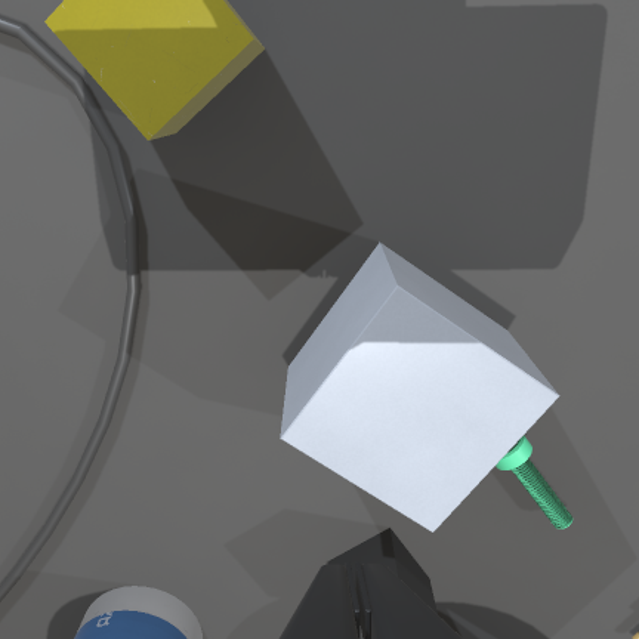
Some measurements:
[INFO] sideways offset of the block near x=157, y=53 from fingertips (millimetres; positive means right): -45
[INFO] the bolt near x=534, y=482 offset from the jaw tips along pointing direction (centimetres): 13.8
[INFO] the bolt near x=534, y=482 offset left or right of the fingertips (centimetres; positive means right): +8.3
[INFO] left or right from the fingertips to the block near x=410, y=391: right
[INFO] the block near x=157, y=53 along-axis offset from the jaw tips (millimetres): 91
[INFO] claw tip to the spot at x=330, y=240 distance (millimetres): 146
